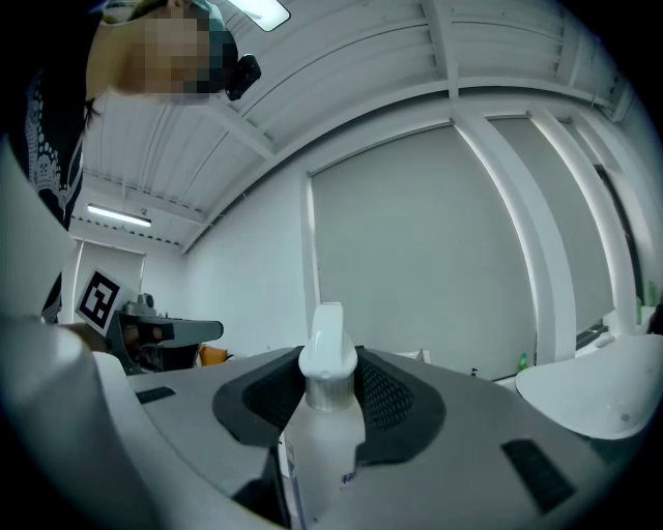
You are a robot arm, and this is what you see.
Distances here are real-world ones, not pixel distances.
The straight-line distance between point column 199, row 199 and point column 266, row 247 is 1.80 metres.
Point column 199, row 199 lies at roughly 1.96 metres from the camera.
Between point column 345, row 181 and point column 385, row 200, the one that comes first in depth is point column 385, row 200.
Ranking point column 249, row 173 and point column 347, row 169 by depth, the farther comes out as point column 249, row 173.
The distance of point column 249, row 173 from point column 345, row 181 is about 1.34 metres.
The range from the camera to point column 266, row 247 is 1.47 metres.
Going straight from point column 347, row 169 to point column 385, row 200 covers 0.57 metres.
